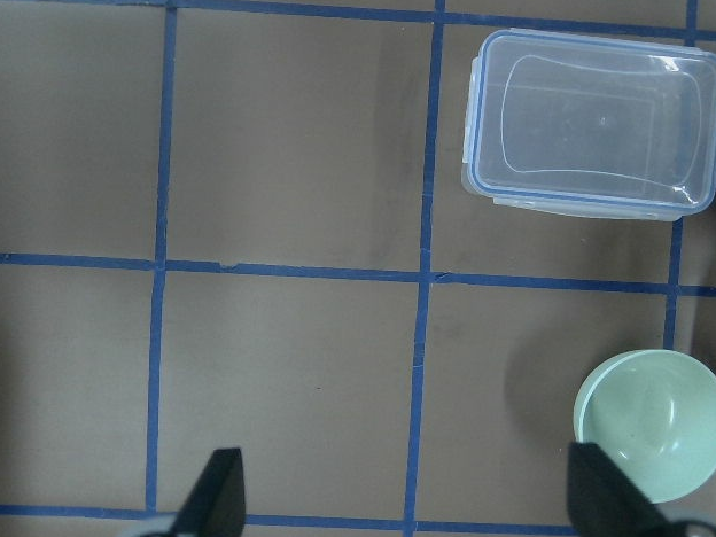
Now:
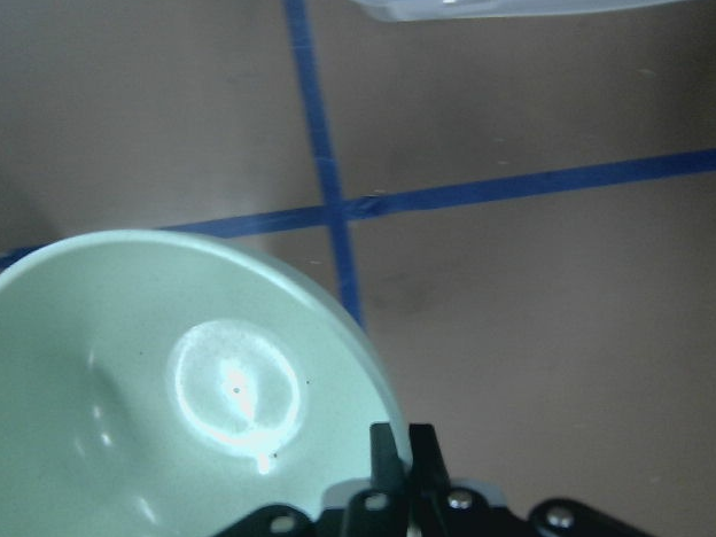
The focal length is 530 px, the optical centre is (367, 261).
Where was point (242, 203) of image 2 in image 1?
[377, 262]
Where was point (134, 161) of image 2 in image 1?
[325, 229]
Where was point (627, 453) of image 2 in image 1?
[547, 433]
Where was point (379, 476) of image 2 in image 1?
on the gripper
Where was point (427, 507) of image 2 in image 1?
on the gripper
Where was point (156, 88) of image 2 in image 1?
[348, 196]
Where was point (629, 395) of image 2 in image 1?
[552, 400]
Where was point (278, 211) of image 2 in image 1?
[395, 270]
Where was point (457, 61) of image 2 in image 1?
[499, 218]
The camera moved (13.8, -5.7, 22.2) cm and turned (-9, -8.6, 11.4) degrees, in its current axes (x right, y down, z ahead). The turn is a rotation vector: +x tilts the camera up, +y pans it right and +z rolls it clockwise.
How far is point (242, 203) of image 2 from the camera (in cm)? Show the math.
Match in image 1: (377, 262)
Lens distortion: small
With the camera's turn undone = (377, 262) rotated by (9, 8.6, -11.4) degrees = (449, 168)
Shift in x = 449 − 242 = 207 px
Pixels from centre = 449 − 367 = 82 px
Depth = (focal length × move right − pixels from centre × move ahead) / shift = (530 × 13.8 − 82 × 22.2) / 207 = (7314 − 1820.4) / 207 = 5493.6 / 207 = 26.5 cm
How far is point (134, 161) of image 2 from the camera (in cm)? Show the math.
Match in image 1: (325, 229)
Lens distortion: small
With the camera's turn undone = (325, 229) rotated by (9, 8.6, -11.4) degrees = (390, 146)
Shift in x = 390 − 134 = 256 px
Pixels from centre = 390 − 367 = 23 px
Depth = (focal length × move right − pixels from centre × move ahead) / shift = (530 × 13.8 − 23 × 22.2) / 256 = (7314 − 510.6) / 256 = 6803.4 / 256 = 26.6 cm
